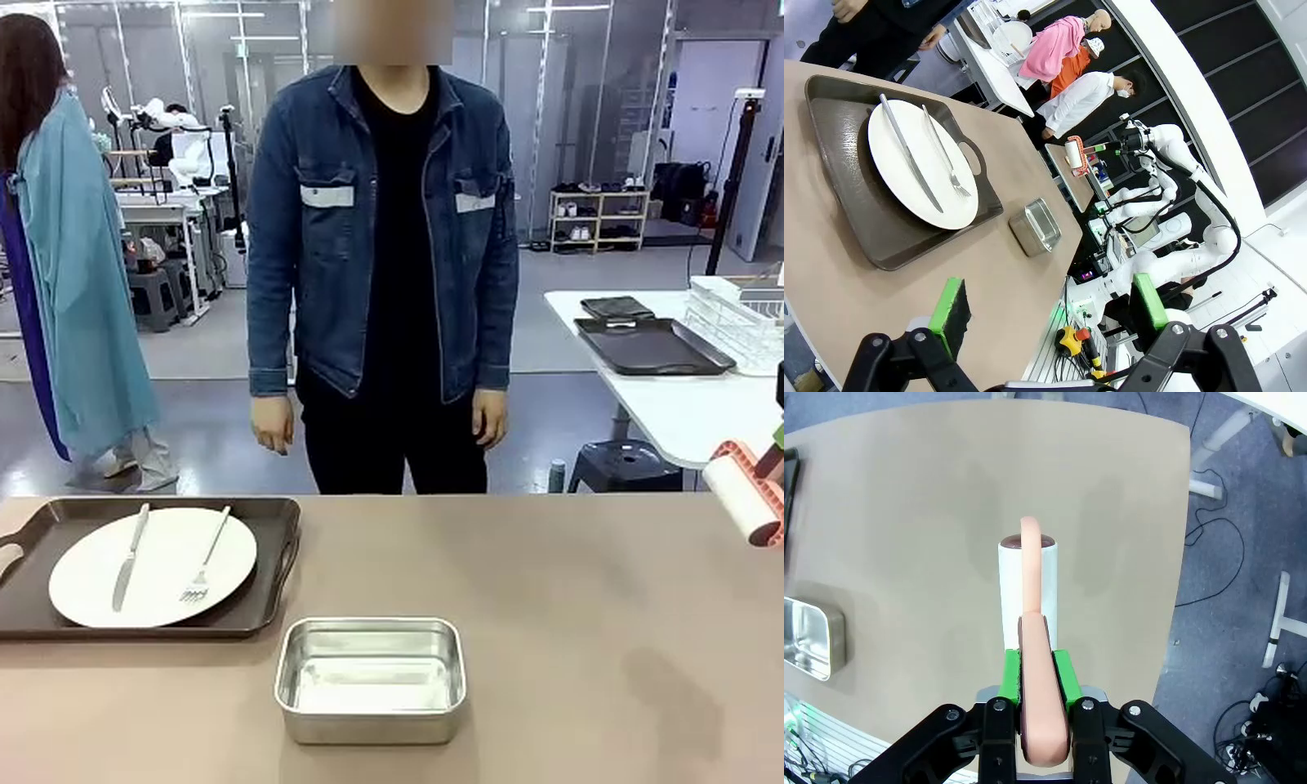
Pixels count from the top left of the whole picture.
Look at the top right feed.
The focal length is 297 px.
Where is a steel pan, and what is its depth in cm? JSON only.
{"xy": [1035, 226], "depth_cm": 70.8}
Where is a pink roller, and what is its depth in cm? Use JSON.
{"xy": [1075, 157], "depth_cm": 111.0}
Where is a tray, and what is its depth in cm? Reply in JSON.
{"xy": [846, 168], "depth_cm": 32.4}
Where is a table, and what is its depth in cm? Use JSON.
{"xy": [832, 286], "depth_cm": 24.0}
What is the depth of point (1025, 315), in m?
0.55
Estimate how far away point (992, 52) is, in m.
1.68
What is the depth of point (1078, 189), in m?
2.51
